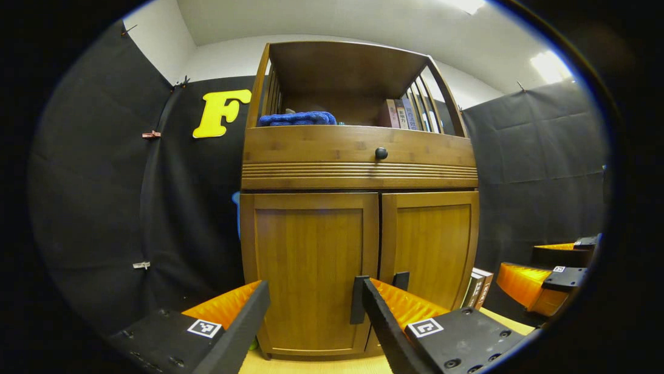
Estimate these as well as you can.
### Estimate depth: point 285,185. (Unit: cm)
The camera is 33.1cm from point 285,185.

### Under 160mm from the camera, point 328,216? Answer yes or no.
No

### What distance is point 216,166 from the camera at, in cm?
Around 72.0cm.

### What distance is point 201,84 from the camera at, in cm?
Roughly 74.7cm.

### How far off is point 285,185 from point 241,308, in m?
I'd say 0.259m.

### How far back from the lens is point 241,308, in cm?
Roughly 9.0cm.

